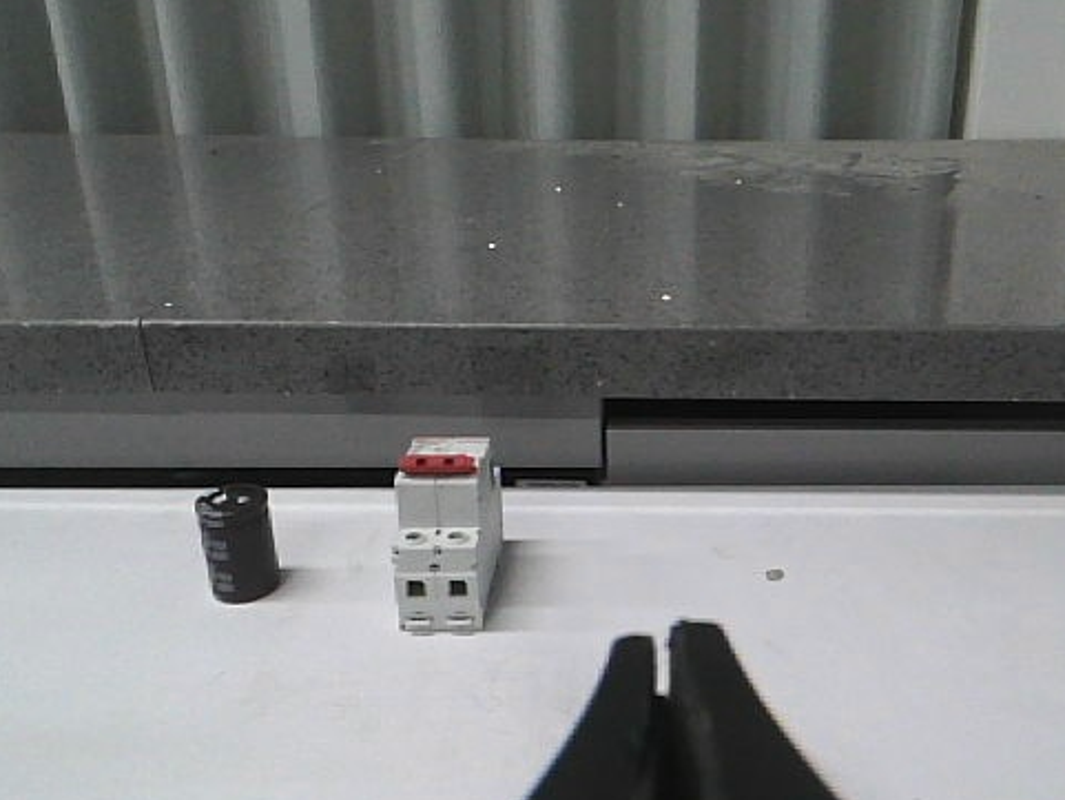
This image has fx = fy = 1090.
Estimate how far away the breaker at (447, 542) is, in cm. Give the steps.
Real size ≈ 8.2 cm
Opposite edges: (447, 439), (447, 630)
Apparent size = 630 - 439 = 191 px
Depth = focal length × real size / apparent size = 1090 × 8.2 / 191 = 46.8 cm
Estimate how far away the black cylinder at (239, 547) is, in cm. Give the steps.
Real size ≈ 5.3 cm
Opposite edges: (227, 485), (250, 600)
Apparent size = √((250 - 227)² + (600 - 485)²) = 117 px
Depth = focal length × real size / apparent size = 1090 × 5.3 / 117 = 49.4 cm
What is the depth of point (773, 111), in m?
1.086
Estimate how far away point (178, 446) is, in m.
0.581
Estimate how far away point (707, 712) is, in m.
0.093
